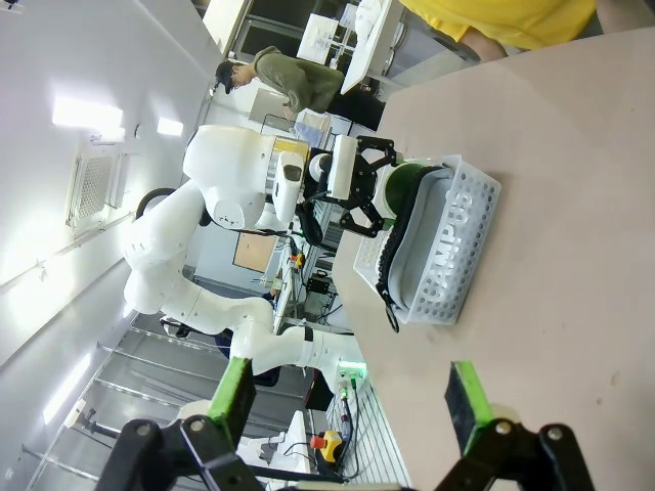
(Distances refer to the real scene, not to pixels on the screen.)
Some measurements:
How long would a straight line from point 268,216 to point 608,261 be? Approx. 17.5 inches.
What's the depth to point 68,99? Approx. 68.6 inches.
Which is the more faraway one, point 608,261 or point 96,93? Point 96,93.
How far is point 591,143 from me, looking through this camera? Approx. 11.2 inches.
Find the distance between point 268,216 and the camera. Approx. 21.5 inches.
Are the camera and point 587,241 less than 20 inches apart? Yes.
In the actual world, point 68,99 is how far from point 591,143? Approx. 98.6 inches.
